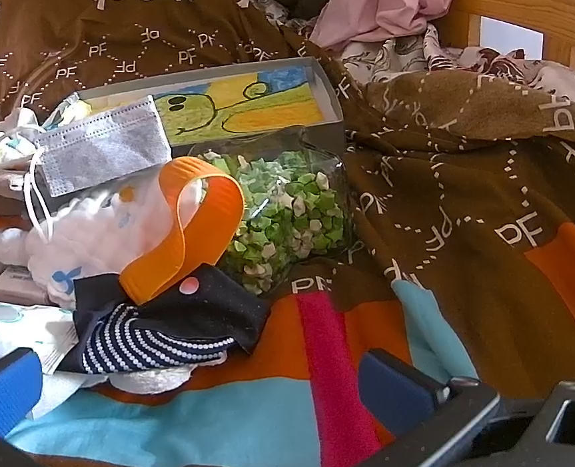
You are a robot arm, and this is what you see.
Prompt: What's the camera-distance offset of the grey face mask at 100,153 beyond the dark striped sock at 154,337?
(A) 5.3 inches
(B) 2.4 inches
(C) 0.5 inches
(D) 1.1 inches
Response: B

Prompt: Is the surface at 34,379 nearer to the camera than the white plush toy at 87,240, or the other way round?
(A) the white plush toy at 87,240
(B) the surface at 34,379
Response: B

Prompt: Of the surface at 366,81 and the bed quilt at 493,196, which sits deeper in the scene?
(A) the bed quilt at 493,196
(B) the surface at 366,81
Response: B

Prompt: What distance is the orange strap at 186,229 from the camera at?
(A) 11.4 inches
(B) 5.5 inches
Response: A

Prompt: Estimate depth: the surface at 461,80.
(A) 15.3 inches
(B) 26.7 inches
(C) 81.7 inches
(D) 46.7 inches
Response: A

